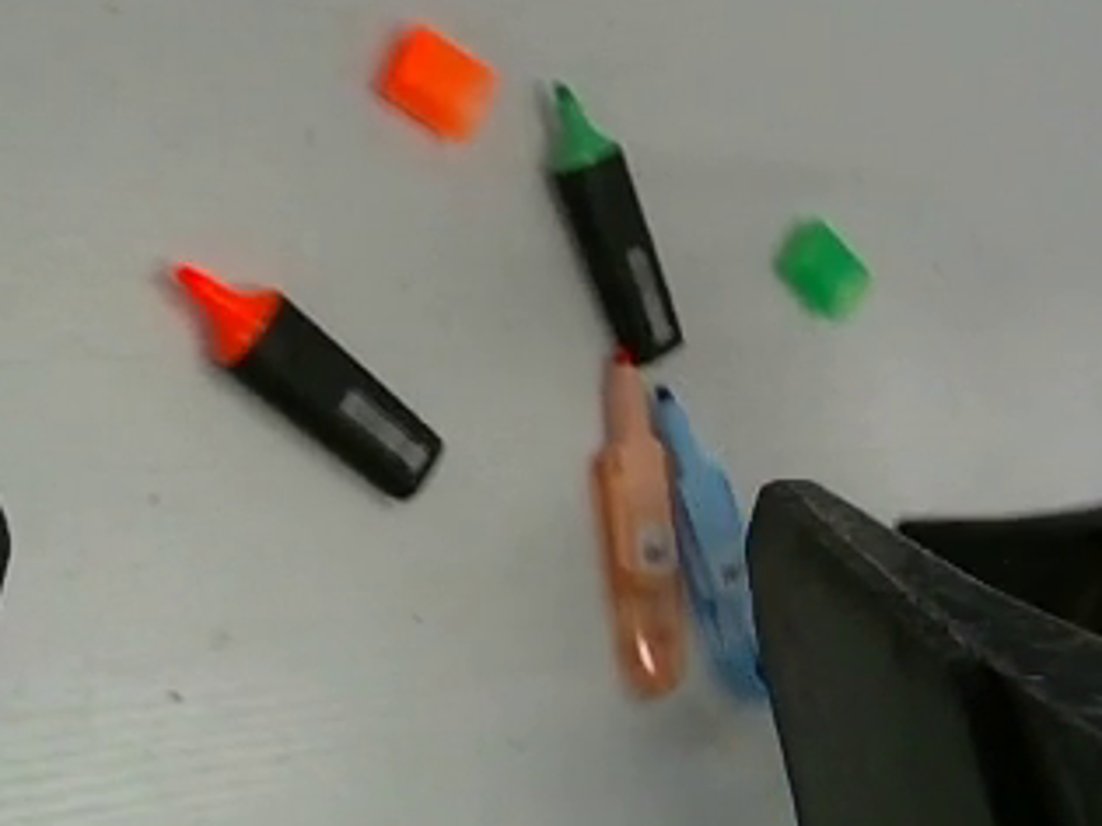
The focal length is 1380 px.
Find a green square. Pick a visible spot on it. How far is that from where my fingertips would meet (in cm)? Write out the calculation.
Where the fingertips would meet: at (369, 507), depth: about 14.9 cm
Green square: at (820, 271), depth: about 51.5 cm
Ahead = object depth - fingertip depth = 51.5 - 14.9 = 36.6 cm
Right of the fingertips: about 15.6 cm
Down from the fingertips: about -4.7 cm
Total distance = sqrt(ahead^2 + right^2 + down^2) = sqrt(36.6^2 + 15.6^2 + (-4.7)^2) = 40.1 cm
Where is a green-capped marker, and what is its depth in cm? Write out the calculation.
Position in the image: (589, 166)
Opposite edges: (559, 84), (651, 359)
Span in the image = sqrt((651 - 559)^2 + (359 - 84)^2) = 290 px
Physical span: about 9.8 cm
Distance from the camera = focal length * physical span / span in the image = 1380 * 9.8 / 290 = 46.6 cm
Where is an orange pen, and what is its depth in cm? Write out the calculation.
Position in the image: (627, 470)
Opposite edges: (615, 363), (660, 696)
Span in the image = sqrt((660 - 615)^2 + (696 - 363)^2) = 336 px
Physical span: about 11.4 cm
Distance from the camera = focal length * physical span / span in the image = 1380 * 11.4 / 336 = 46.8 cm
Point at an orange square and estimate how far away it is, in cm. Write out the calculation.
Position in the image: (432, 78)
Opposite edges: (393, 56), (485, 113)
Span in the image = sqrt((485 - 393)^2 + (113 - 56)^2) = 108 px
Physical span: about 3.5 cm
Distance from the camera = focal length * physical span / span in the image = 1380 * 3.5 / 108 = 44.7 cm
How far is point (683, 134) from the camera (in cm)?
49.8
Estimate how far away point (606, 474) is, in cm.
46.2
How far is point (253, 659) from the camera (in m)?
0.397
